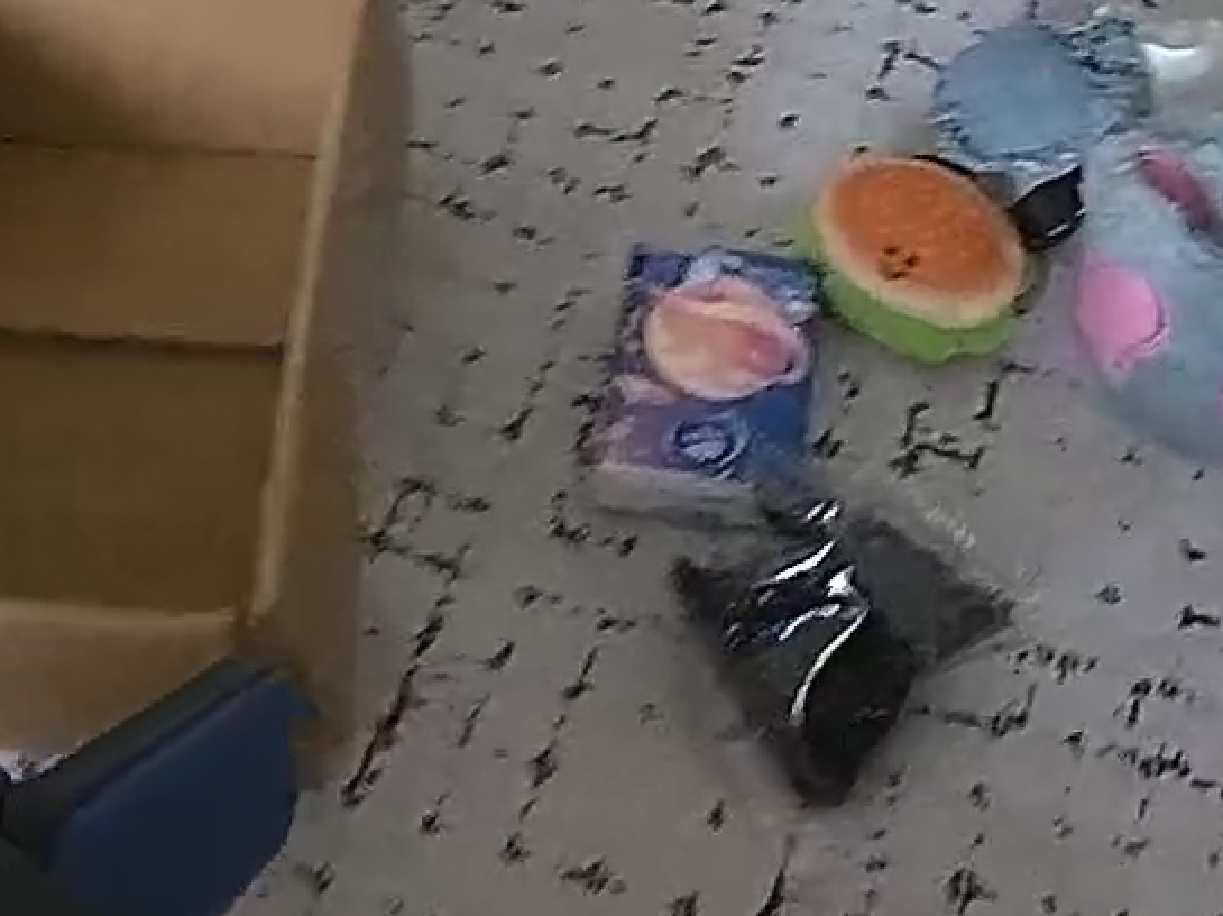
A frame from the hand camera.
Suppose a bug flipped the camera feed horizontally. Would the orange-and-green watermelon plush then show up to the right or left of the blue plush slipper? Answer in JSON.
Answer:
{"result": "right"}
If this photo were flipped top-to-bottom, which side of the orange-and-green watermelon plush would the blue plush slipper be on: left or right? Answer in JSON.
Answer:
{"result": "right"}
